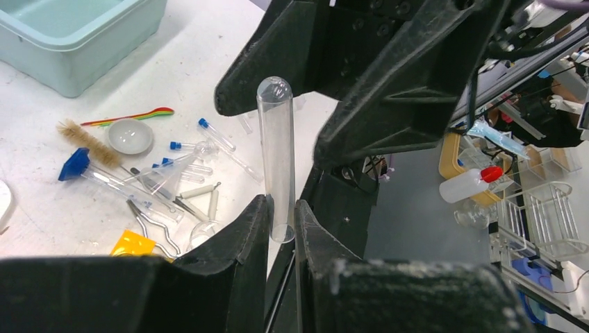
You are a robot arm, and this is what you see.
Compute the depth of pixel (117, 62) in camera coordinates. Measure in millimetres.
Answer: 532
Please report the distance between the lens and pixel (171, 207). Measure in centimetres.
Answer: 47.5
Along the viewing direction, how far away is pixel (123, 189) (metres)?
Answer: 0.456
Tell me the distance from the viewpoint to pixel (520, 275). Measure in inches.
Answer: 30.1
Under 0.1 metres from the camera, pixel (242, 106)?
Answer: No
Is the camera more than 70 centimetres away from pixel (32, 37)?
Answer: No
